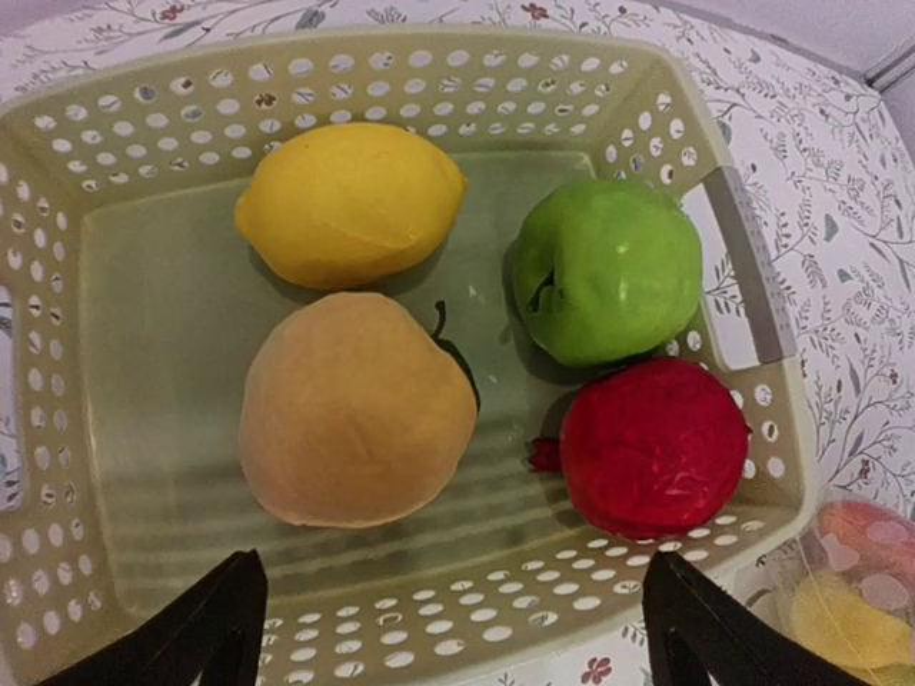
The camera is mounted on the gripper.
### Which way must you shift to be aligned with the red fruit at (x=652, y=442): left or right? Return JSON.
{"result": "right"}

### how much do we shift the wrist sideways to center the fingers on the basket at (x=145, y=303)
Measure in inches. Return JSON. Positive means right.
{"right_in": -5.4}

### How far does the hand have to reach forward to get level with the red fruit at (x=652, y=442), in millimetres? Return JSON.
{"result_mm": 58}

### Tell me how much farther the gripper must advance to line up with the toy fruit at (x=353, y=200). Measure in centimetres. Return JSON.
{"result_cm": 9.8}

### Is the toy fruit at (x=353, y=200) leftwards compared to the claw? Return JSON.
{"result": true}

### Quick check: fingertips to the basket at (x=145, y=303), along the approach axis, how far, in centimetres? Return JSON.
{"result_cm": 11.2}

